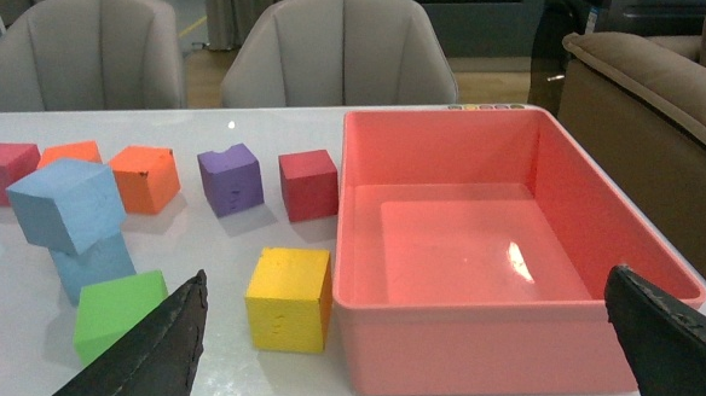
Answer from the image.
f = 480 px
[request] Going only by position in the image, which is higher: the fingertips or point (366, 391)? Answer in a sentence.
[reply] The fingertips are higher in the image.
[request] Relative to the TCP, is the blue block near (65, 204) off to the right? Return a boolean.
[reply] false
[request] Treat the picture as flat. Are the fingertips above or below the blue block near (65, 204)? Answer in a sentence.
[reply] The fingertips appear below the blue block near (65, 204) in the picture.
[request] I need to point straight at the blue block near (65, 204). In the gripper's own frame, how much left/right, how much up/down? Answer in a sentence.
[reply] Go 0.240 metres left and 0.147 metres down.
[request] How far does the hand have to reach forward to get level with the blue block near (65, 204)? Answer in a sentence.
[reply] The blue block near (65, 204) is 0.250 metres ahead.
